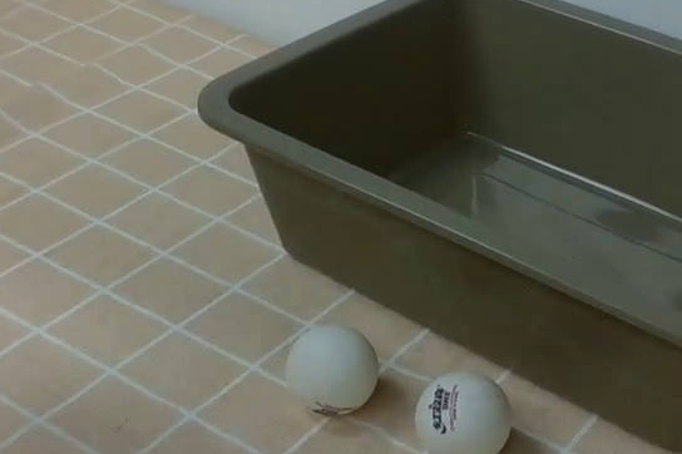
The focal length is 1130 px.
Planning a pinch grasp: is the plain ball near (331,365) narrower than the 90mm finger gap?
yep
